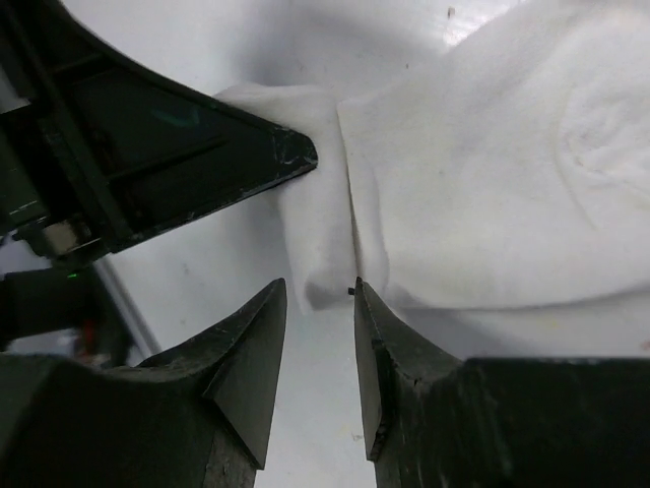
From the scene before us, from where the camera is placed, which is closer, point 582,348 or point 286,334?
point 582,348

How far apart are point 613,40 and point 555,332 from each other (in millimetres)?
87

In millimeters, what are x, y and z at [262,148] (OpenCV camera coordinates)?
(-28, -37, 160)

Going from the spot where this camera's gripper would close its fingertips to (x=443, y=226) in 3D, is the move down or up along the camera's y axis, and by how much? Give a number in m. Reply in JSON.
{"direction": "up", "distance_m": 0.024}

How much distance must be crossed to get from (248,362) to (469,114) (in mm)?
110

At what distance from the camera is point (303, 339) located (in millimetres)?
204

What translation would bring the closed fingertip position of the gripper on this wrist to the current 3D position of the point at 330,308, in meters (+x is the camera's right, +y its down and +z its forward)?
(0.004, 0.013, 0.041)

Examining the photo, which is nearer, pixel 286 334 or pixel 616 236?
pixel 616 236

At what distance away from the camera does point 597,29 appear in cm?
11.3

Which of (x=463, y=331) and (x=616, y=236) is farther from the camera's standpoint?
(x=463, y=331)

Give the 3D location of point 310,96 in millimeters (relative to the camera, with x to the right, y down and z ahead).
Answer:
(-10, -63, 172)

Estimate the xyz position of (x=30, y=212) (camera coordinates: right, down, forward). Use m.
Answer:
(-0.090, -0.009, 0.117)

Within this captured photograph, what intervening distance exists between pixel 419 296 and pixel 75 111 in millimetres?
138

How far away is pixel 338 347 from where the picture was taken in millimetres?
188

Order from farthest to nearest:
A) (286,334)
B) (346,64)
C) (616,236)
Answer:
(286,334) → (346,64) → (616,236)

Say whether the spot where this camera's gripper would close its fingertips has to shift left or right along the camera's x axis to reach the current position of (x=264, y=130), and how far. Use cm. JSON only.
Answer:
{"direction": "left", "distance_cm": 2.2}

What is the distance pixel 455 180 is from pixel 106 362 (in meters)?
0.368

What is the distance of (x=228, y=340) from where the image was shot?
90 mm

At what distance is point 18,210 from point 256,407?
91 mm

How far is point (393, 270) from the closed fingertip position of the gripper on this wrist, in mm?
34

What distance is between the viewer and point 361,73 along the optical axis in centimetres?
16.8

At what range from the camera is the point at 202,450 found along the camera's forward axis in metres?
0.065

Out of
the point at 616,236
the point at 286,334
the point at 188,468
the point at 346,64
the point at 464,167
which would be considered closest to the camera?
the point at 188,468

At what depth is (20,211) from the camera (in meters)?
0.117

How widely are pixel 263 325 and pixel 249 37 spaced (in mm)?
172

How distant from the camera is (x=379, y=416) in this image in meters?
0.075

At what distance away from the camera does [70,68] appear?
12.9cm
